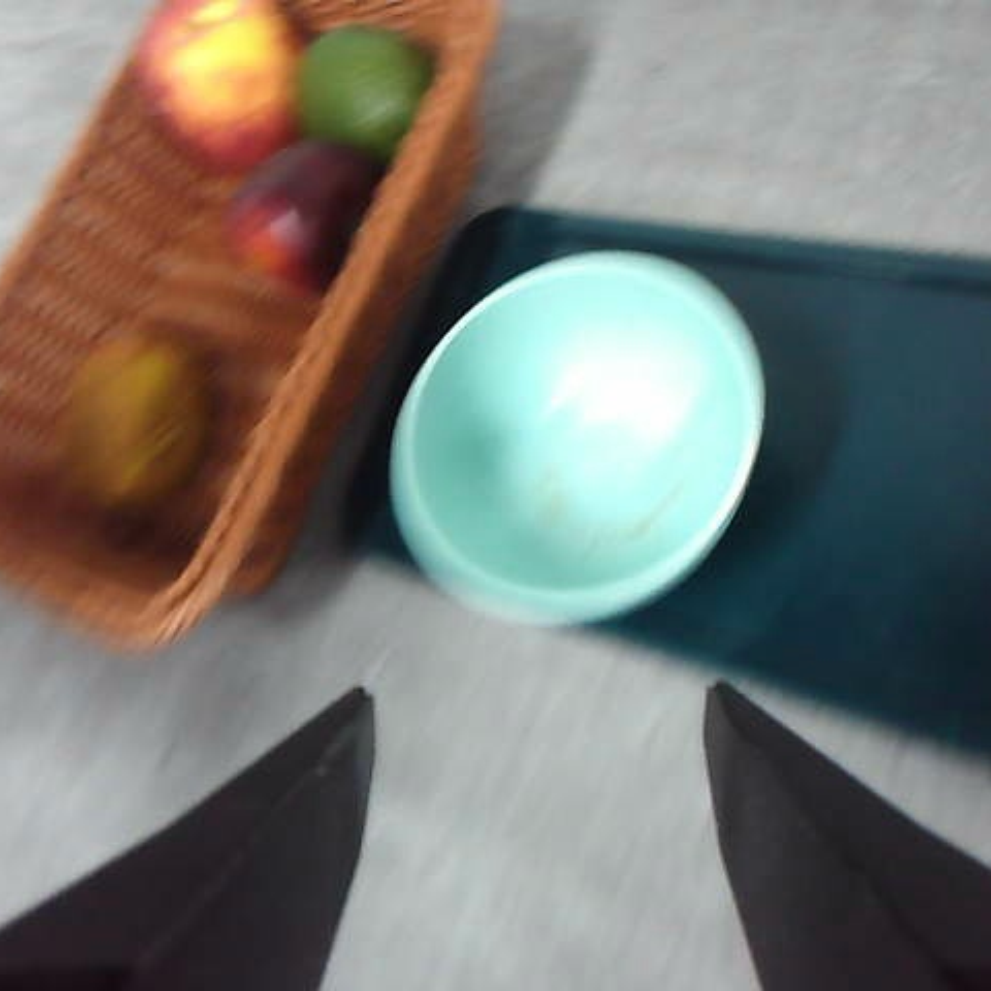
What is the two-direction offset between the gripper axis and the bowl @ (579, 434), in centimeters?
Move 1.7 cm to the right and 3.6 cm down.
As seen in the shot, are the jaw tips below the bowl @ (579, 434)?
Yes.
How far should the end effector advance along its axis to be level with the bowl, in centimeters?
Roughly 23.5 cm.
